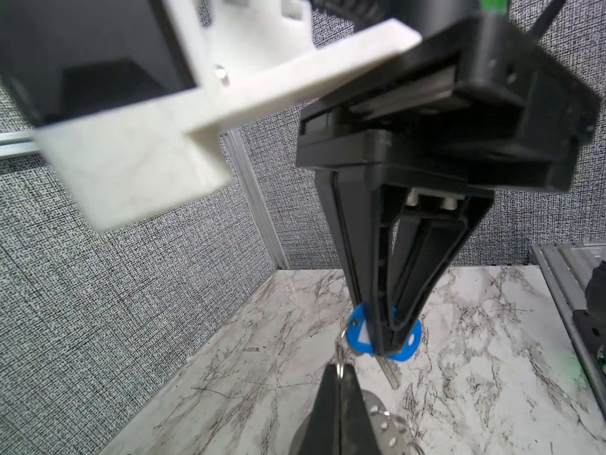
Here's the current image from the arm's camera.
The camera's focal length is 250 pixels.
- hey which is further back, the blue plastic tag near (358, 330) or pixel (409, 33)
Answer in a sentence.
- Ranking the blue plastic tag near (358, 330) and pixel (409, 33) by depth, the farther comes out as the blue plastic tag near (358, 330).
